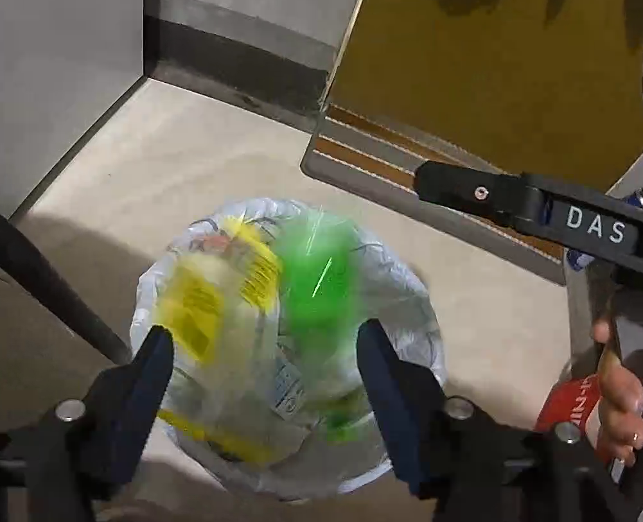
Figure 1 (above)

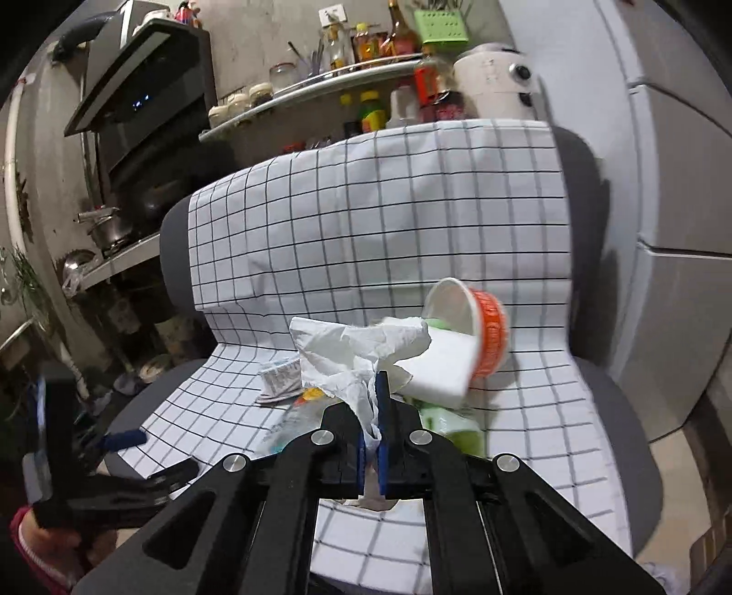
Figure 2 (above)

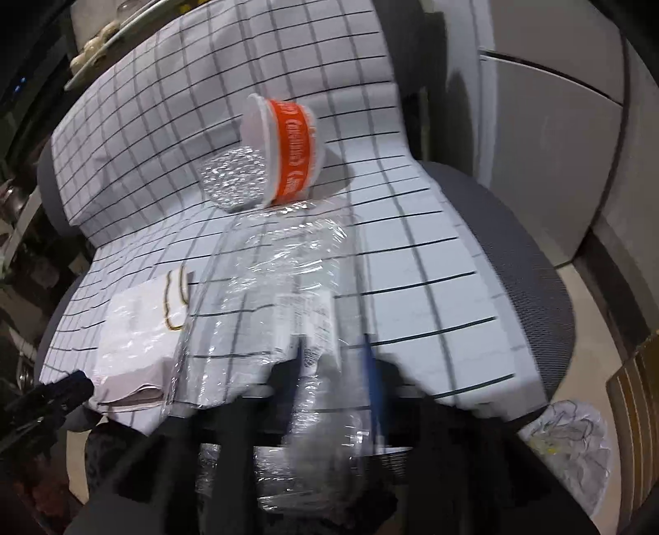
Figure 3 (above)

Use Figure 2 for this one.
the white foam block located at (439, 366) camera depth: 0.241m
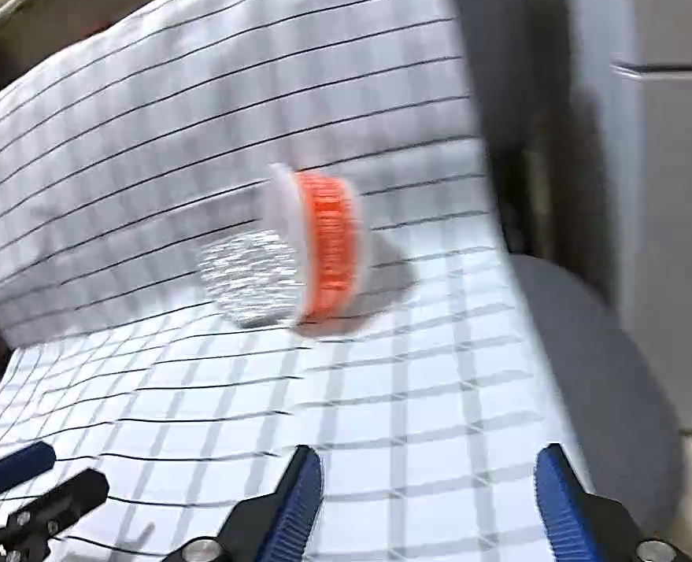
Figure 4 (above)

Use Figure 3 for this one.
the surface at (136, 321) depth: 0.201m
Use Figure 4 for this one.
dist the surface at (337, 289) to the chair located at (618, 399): 0.237m
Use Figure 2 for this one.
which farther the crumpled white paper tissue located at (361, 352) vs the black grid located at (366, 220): the black grid
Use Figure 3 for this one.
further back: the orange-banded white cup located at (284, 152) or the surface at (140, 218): the surface at (140, 218)
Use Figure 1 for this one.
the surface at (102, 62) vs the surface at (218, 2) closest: the surface at (102, 62)
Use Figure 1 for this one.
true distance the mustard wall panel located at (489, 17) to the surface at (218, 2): 0.559m
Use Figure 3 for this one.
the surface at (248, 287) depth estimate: 0.206m
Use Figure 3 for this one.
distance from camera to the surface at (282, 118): 0.217m
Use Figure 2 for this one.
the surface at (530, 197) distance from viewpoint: 0.326m
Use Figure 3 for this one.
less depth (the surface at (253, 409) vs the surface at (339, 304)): the surface at (253, 409)
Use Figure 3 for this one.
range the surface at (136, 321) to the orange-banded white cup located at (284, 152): 0.230m
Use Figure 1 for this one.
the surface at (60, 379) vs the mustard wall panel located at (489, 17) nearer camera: the surface at (60, 379)
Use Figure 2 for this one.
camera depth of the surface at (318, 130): 0.750m
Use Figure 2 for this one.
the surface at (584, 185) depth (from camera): 0.289m
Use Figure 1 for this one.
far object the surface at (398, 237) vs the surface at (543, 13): the surface at (398, 237)
